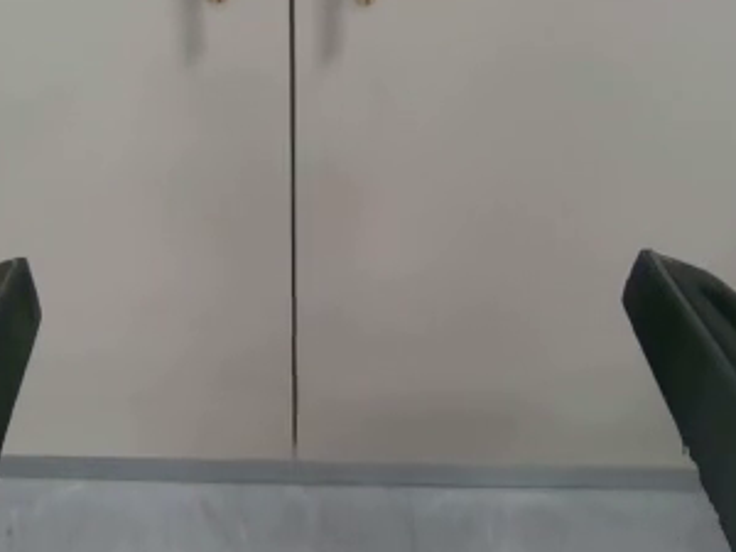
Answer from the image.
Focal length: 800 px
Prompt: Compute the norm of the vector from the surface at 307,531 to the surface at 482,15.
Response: Roughly 52.7 centimeters.

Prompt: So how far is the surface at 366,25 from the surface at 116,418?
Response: Roughly 40.7 centimeters.

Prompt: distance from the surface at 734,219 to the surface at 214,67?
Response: Roughly 37.3 centimeters.

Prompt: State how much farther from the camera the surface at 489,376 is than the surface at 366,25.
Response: Roughly 20.9 centimeters.

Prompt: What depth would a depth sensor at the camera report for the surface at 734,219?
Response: Roughly 58.9 centimeters.

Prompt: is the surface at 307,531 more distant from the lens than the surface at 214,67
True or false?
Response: True.

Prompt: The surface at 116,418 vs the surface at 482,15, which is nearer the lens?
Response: The surface at 482,15.

